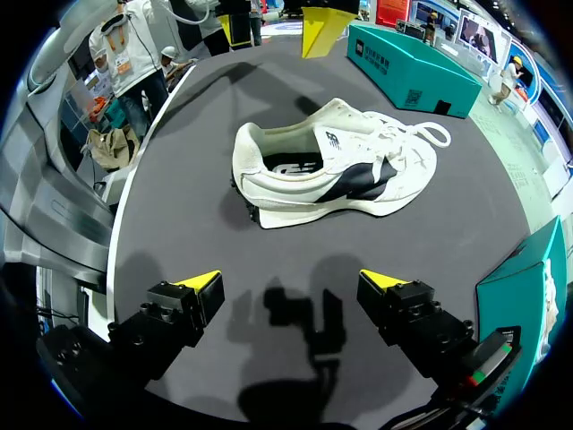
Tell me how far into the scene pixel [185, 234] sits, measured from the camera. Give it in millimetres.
247

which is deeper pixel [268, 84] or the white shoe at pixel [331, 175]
pixel [268, 84]

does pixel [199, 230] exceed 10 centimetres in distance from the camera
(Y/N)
Y

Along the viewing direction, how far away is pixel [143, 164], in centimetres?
33

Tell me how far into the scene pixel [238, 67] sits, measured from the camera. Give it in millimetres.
509

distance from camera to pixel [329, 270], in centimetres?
21

